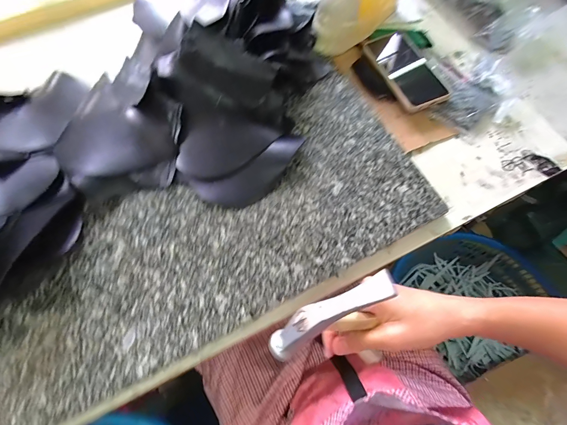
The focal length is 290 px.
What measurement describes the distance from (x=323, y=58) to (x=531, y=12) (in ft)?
1.55

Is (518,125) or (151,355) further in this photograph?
(518,125)

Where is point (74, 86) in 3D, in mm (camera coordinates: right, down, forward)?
(-350, -211, 482)

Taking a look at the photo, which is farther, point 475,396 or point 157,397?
point 475,396

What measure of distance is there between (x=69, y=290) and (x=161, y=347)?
0.469ft

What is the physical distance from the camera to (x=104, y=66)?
50.3 cm

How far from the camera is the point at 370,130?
1.468ft

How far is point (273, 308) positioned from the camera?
0.36m

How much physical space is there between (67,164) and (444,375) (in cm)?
65.9

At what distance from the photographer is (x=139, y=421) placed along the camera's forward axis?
0.48 m

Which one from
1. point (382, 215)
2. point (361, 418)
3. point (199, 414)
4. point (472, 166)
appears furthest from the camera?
point (199, 414)

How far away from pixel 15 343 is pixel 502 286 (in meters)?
1.21

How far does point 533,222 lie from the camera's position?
1.16 meters

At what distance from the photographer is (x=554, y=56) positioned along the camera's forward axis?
0.57 metres

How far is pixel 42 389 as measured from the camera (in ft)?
1.07

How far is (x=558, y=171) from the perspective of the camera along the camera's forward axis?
1.456 ft

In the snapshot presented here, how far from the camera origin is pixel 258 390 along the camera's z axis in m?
0.48

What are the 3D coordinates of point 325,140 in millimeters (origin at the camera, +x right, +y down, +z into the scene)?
(65, -111, 443)

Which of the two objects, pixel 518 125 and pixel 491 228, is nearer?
pixel 518 125

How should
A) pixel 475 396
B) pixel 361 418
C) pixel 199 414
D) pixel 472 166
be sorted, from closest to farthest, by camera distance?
pixel 361 418 < pixel 472 166 < pixel 199 414 < pixel 475 396

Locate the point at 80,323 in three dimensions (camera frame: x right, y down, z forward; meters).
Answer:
(-0.247, 0.135, 0.350)

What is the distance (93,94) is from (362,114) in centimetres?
43.8

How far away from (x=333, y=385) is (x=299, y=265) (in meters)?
0.21
